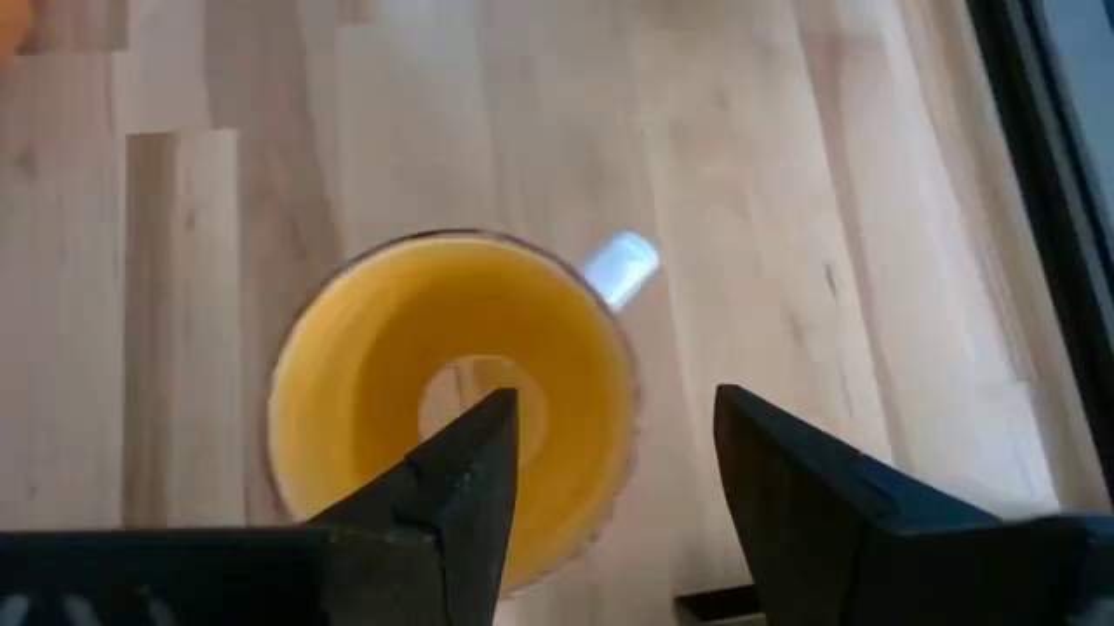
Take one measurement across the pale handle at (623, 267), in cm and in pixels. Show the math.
Actual size ~ 1.6 cm
Opposite edges: (602, 246), (641, 286)
Size in pixels = sqrt((641 - 602)**2 + (286 - 246)**2) = 56 px
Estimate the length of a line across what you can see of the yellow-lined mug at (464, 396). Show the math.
Actual size ~ 8.3 cm
Opposite edges: (273, 370), (632, 420)
Size in pixels = sqrt((632 - 273)**2 + (420 - 370)**2) = 362 px
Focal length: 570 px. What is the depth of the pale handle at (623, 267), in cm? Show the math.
Distance = focal length * actual size / size in pixels = 570 * 1.6 / 56 = 16.3 cm
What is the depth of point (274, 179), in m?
0.239
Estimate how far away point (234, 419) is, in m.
0.220
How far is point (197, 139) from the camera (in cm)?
23.9
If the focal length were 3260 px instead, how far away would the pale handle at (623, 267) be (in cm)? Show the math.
Distance = focal length * actual size / size in pixels = 3260 * 1.6 / 56 = 93.1 cm
